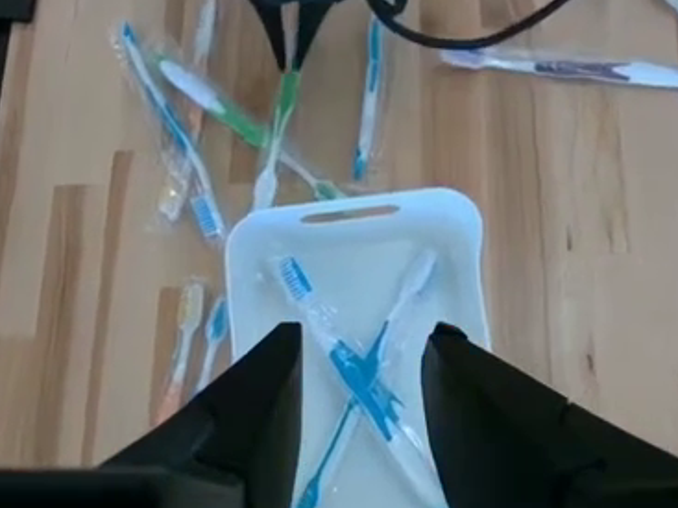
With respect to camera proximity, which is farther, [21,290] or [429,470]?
[21,290]

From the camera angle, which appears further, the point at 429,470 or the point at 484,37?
the point at 484,37

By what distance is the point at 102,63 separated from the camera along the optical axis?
444 millimetres

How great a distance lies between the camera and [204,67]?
0.434m

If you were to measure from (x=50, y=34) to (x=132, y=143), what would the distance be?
0.393 feet

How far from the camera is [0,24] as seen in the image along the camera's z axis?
1.496 ft

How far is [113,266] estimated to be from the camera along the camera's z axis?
1.342ft

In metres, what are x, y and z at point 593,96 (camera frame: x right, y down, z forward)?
(0.173, -0.107, 0.415)

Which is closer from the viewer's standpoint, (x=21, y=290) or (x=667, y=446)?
(x=667, y=446)

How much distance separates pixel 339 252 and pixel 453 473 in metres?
0.301

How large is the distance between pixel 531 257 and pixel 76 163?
1.065ft

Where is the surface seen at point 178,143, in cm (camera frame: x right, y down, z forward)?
(-11.5, -7.9, 42.2)

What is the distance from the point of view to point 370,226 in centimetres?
36.1

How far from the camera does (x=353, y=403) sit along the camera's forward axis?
14.55 inches

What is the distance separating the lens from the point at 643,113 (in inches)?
16.15

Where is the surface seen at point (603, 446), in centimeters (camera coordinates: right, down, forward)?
(2.8, 2.0, 6.6)

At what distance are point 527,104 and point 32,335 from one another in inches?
14.79

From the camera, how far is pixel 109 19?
0.452 metres

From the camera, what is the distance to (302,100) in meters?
0.427

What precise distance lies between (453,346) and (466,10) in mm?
395

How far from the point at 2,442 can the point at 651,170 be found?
0.465m
